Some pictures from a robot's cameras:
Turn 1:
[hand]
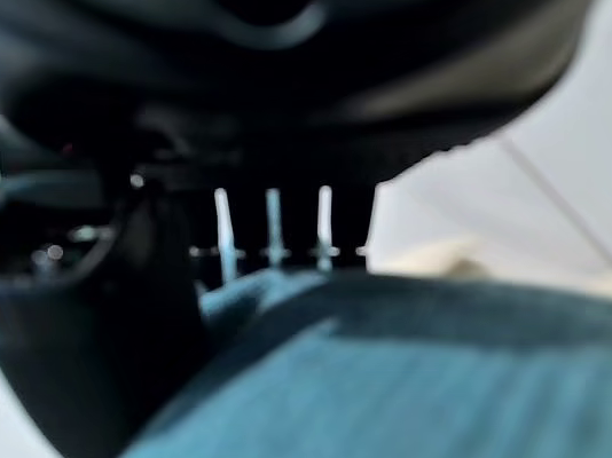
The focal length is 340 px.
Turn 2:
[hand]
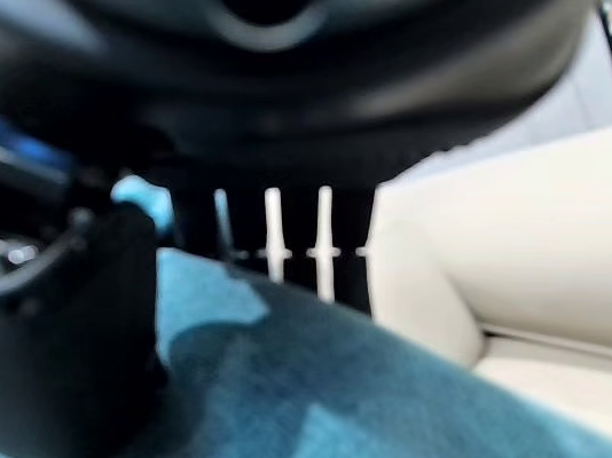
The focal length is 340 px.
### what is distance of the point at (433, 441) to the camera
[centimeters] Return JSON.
{"answer_cm": 8.2}

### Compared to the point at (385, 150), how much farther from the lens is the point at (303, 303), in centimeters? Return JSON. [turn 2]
{"answer_cm": 2.5}

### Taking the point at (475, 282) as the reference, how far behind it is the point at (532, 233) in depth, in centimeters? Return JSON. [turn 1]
{"answer_cm": 55.7}

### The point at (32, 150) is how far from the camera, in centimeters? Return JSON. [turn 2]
{"answer_cm": 5.4}

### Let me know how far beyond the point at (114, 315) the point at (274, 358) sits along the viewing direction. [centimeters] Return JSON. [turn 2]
{"answer_cm": 2.5}

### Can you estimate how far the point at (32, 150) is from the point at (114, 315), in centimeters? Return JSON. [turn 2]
{"answer_cm": 2.9}

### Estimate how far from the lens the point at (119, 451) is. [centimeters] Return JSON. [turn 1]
{"answer_cm": 5.7}

